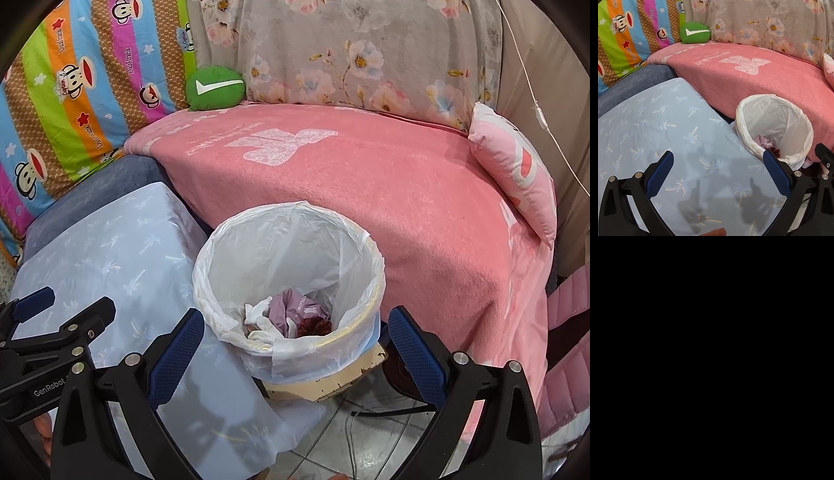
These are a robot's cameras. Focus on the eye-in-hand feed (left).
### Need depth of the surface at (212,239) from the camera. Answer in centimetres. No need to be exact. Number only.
31

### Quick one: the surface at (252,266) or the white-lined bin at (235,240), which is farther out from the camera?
surface at (252,266)

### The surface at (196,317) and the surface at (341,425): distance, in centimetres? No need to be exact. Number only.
89

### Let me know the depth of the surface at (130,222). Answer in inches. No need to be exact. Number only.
16

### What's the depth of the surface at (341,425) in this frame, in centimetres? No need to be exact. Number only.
68

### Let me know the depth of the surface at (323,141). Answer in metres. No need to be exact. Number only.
0.53

